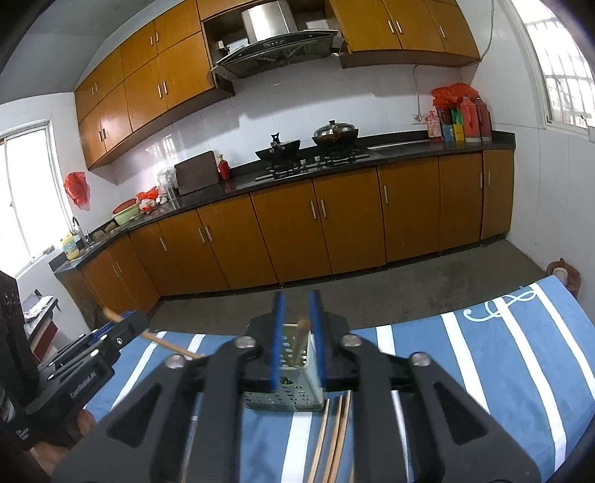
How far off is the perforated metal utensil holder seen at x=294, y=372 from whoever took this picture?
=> 0.21 m
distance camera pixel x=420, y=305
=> 1.13 m
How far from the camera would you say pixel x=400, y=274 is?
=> 1.42 m
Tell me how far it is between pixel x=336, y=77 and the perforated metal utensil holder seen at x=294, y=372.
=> 1.89 m
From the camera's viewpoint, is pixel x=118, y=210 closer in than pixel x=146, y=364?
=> No
